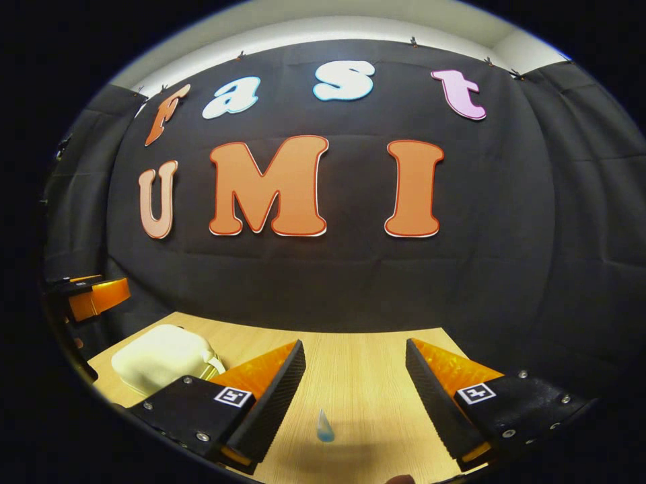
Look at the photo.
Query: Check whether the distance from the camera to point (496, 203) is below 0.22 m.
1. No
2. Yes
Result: 1.
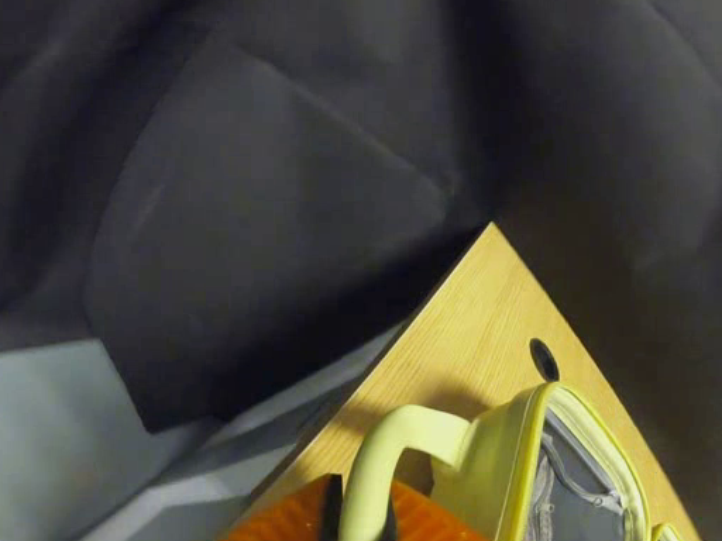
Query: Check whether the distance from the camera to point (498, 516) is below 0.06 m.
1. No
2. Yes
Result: 1.
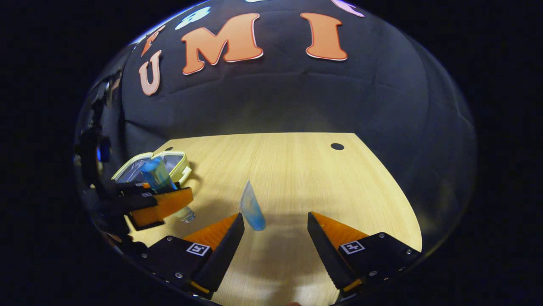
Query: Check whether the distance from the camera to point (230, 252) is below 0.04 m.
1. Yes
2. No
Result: 2.
